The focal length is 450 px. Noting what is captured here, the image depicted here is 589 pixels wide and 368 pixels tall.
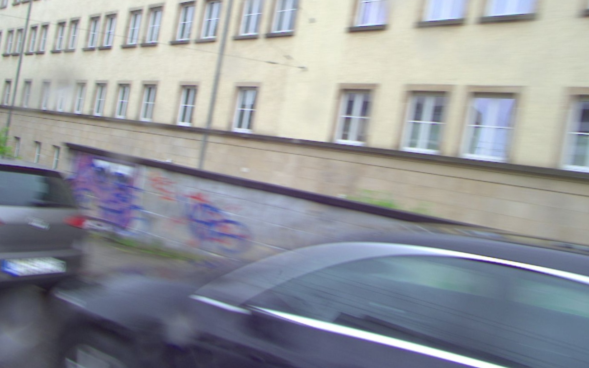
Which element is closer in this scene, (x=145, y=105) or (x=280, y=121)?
(x=280, y=121)

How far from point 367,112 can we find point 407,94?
162 inches

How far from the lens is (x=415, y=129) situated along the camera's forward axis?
13781 mm

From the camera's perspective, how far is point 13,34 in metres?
34.2

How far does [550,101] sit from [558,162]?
1.49 metres

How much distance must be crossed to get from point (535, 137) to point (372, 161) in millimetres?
4489

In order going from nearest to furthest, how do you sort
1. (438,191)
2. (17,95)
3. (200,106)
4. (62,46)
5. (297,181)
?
(438,191), (297,181), (200,106), (62,46), (17,95)

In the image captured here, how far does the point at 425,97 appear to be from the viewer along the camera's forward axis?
15279 millimetres

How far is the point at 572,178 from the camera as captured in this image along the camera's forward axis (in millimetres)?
10988

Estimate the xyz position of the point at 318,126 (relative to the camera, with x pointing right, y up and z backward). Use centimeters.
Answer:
(80, 194, -1562)

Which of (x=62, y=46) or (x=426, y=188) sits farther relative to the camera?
(x=62, y=46)

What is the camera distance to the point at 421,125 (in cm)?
1376

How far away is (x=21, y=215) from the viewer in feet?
12.9

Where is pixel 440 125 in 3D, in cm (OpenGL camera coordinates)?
(430, 168, -1341)

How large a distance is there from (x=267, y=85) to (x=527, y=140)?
364 inches

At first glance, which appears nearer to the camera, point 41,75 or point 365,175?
point 365,175

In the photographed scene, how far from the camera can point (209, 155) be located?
61.6 ft

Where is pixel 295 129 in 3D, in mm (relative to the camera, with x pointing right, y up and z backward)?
(20, 1896, -16191)

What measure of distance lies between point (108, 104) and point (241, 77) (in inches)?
392

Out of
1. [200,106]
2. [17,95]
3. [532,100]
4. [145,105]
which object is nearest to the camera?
[532,100]

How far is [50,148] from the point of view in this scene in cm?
2761

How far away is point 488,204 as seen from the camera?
12094 mm

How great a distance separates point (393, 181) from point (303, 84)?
4.96m
